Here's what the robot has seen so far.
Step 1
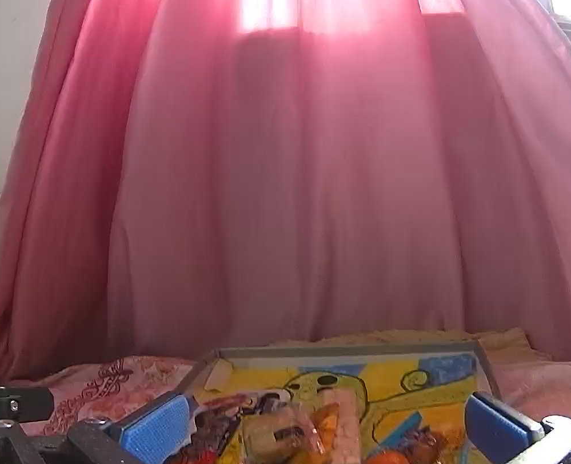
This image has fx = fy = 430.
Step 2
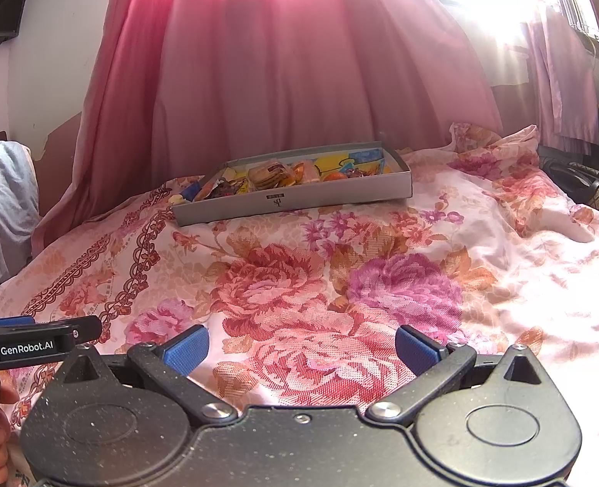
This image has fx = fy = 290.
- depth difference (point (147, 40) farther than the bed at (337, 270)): 19 centimetres.
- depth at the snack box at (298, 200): 38 centimetres.
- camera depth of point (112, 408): 5 centimetres.
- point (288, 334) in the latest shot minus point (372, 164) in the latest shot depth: -27 centimetres.
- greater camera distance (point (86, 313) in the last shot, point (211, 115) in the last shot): Point (211, 115) in the last shot.
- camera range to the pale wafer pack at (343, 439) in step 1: 34 centimetres.
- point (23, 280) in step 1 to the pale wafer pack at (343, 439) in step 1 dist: 54 centimetres.
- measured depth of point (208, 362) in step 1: 55 centimetres.
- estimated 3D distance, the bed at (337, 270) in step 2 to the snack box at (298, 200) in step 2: 11 centimetres.
